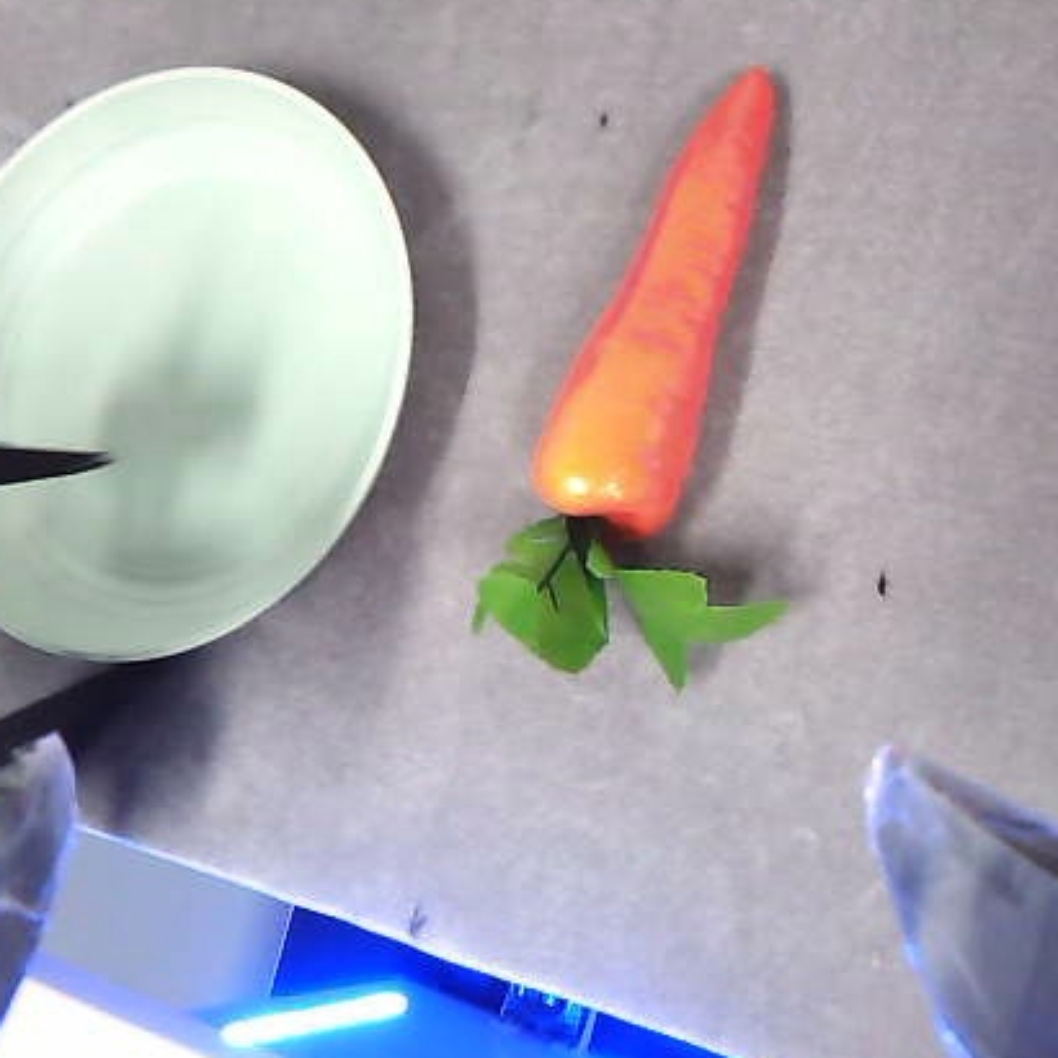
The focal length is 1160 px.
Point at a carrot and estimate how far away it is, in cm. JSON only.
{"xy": [623, 429], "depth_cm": 29.9}
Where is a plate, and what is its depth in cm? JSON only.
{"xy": [169, 290], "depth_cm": 40.9}
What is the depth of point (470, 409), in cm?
35.9
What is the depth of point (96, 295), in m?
0.42
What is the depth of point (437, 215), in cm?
37.4
